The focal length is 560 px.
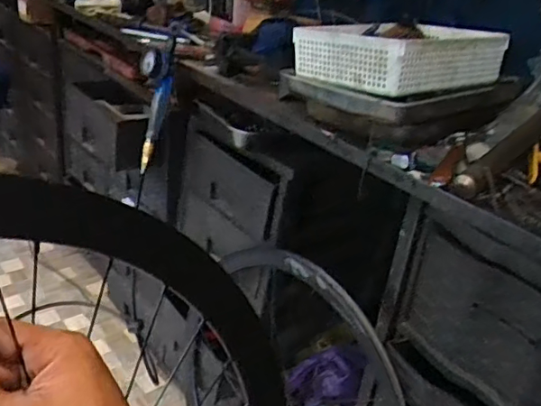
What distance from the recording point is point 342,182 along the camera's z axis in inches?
36.60

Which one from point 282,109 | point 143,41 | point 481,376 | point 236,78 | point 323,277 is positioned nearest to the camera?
point 481,376

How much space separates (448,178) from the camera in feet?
2.549

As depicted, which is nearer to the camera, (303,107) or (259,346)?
(259,346)

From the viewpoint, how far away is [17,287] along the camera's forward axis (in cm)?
183.9

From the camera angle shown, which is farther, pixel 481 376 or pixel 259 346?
pixel 481 376

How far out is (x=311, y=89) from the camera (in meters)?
0.931

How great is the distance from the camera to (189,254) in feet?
1.399

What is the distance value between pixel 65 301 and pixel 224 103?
101.5 cm

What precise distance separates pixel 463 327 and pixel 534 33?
560 mm

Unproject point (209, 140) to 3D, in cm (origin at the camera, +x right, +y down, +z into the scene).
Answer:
(-13.5, -13.9, 123.9)

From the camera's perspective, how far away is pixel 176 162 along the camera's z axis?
134.6 cm

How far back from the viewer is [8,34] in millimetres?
2223

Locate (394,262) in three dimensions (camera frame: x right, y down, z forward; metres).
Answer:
(0.199, 0.096, 0.895)

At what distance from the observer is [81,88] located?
1381 millimetres

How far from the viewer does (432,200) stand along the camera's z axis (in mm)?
798

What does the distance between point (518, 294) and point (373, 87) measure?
366 millimetres

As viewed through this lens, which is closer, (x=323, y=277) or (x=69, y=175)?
(x=323, y=277)

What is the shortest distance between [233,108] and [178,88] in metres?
0.182

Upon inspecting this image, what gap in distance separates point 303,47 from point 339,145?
18.6 centimetres

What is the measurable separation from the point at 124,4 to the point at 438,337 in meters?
1.245

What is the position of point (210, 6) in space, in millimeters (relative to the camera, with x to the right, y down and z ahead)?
(-172, -563, 1602)

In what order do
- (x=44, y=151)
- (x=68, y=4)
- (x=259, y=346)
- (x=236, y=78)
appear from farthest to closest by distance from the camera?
(x=44, y=151), (x=68, y=4), (x=236, y=78), (x=259, y=346)
